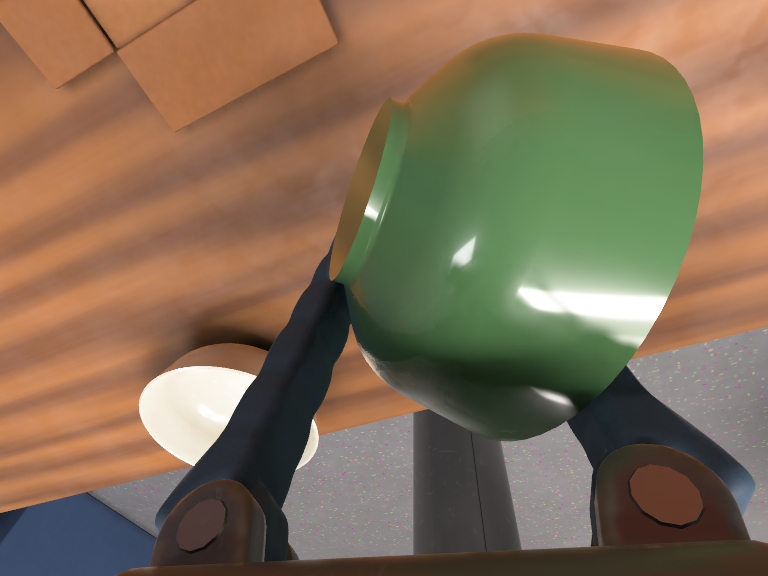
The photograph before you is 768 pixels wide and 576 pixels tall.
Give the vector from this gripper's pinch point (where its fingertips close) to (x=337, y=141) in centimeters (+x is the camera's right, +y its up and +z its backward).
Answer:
(-4.4, 7.2, -9.5)

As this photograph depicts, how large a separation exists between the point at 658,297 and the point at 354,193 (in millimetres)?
77

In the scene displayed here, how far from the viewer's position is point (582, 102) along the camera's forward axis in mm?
75

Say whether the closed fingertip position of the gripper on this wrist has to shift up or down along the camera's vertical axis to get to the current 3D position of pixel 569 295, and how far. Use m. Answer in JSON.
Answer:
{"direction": "down", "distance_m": 0.024}

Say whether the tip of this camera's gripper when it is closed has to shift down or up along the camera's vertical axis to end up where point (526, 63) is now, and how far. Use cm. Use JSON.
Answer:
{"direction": "up", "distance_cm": 2.1}

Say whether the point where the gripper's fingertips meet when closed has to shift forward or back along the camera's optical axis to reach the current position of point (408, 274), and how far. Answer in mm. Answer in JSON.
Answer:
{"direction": "back", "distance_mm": 91}

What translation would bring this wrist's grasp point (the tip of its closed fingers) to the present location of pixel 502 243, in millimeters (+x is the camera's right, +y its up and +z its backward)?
(6, -15, 102)

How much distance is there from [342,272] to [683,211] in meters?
0.069

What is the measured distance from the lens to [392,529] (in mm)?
2267

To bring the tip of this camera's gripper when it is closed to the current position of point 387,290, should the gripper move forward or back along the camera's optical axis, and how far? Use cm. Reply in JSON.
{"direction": "back", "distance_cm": 8.4}

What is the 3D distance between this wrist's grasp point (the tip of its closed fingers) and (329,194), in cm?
13.4

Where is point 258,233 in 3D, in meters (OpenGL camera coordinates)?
(-0.093, 0.041, -0.312)

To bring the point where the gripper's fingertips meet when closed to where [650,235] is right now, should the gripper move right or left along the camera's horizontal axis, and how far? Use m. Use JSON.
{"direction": "right", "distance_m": 0.031}

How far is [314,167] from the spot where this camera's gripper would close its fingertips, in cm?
13.5

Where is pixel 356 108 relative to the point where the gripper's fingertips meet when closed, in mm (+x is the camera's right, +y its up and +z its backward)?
(-31, 88, -83)

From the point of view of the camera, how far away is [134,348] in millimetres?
391

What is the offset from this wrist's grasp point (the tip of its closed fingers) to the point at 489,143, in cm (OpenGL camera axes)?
(0.5, 0.4, 9.9)

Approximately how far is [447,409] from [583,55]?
0.264 feet

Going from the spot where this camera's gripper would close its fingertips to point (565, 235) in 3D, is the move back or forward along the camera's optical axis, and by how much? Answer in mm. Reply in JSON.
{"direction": "back", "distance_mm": 103}

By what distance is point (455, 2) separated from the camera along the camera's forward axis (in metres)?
0.224
